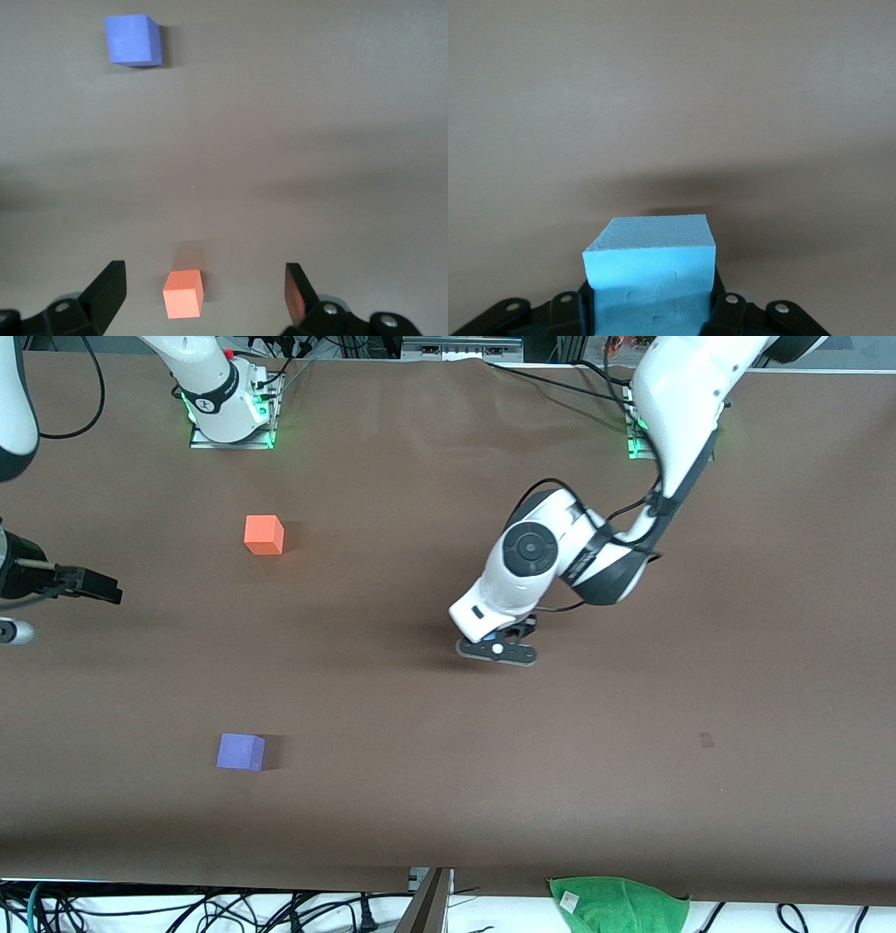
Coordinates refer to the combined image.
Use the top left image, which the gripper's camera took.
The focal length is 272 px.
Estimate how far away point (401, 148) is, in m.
0.465
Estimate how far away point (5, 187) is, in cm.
51.2
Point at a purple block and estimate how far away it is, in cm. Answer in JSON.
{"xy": [133, 40], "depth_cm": 37.7}
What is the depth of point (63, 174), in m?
0.500
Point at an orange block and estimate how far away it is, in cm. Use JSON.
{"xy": [184, 294], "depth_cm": 49.4}
